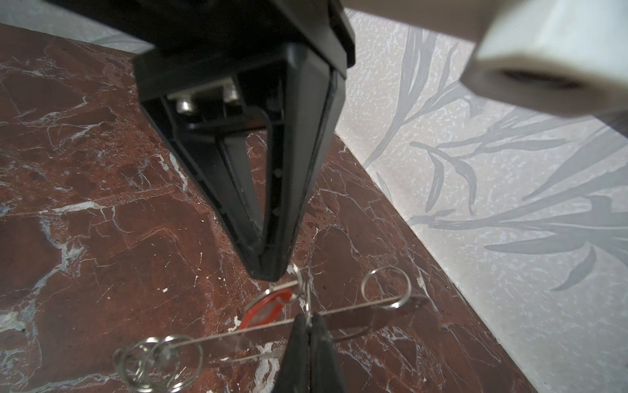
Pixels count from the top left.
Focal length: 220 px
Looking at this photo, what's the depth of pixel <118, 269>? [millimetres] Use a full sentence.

Pixel <118, 269> lies at roughly 243 millimetres from the camera.

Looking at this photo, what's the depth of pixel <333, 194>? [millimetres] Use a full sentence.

Pixel <333, 194> lies at roughly 503 millimetres from the camera.

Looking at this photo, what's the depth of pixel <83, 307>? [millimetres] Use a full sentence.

Pixel <83, 307> lies at roughly 213 millimetres from the camera.

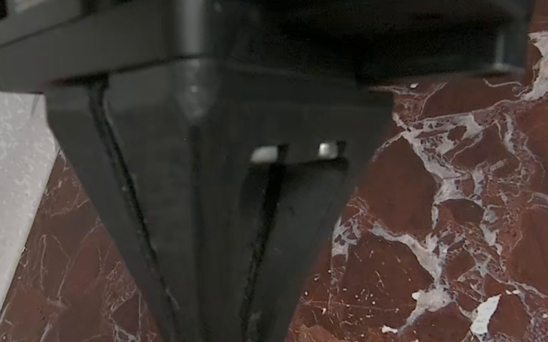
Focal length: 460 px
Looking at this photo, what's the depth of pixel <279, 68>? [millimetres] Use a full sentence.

Pixel <279, 68> lies at roughly 77 millimetres from the camera.

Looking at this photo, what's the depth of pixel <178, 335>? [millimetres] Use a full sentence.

Pixel <178, 335> lies at roughly 93 millimetres from the camera.

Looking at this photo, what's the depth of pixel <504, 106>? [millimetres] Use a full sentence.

Pixel <504, 106> lies at roughly 388 millimetres from the camera.

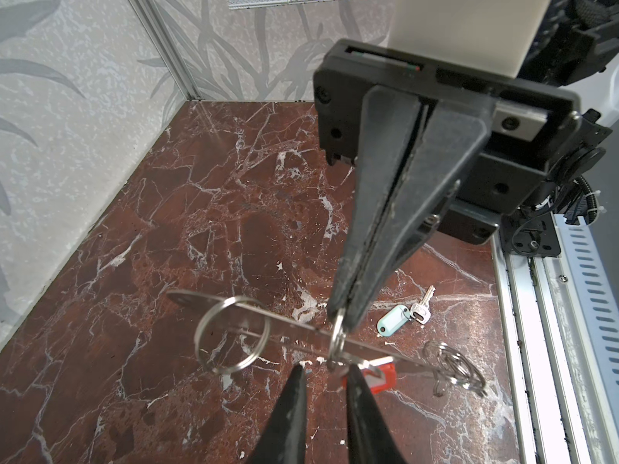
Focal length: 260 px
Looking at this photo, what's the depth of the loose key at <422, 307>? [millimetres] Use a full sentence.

The loose key at <422, 307> lies at roughly 340 millimetres from the camera.

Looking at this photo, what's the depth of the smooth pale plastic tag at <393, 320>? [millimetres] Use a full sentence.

The smooth pale plastic tag at <393, 320> lies at roughly 338 millimetres from the camera.

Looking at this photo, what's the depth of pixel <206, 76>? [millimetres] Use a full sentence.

Pixel <206, 76> lies at roughly 731 millimetres from the camera.

